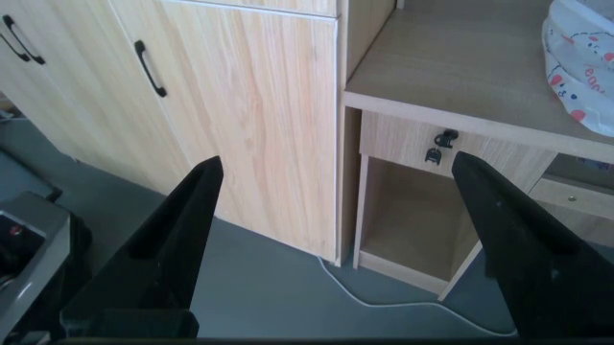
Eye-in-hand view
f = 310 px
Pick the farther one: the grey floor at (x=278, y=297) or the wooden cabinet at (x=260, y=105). Out of the grey floor at (x=278, y=297) and the wooden cabinet at (x=260, y=105), the one further from the camera is the grey floor.
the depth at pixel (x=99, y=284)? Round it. Pixel (x=99, y=284) is at a depth of 8 cm.
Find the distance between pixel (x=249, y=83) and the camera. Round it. Relative to the camera, pixel (x=249, y=83) sits at a depth of 55 cm.
